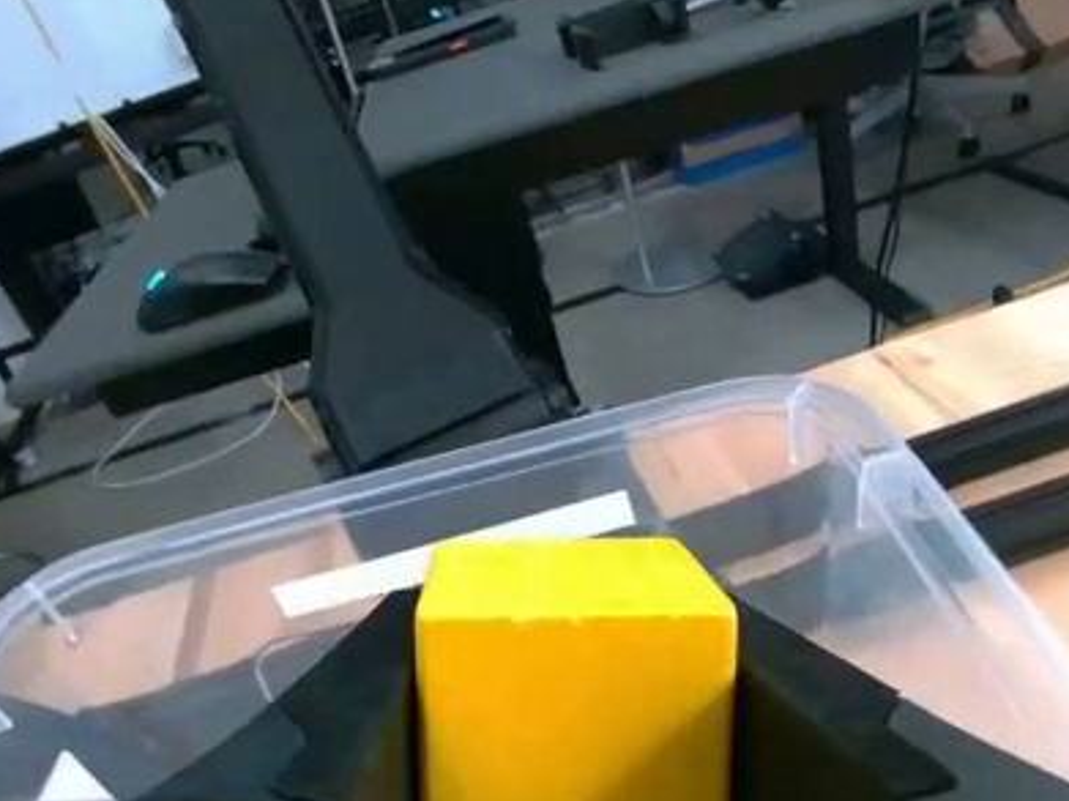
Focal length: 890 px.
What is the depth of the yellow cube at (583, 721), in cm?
8.4
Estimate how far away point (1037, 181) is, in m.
2.462
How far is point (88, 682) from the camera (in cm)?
26.9
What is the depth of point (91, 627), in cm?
26.8
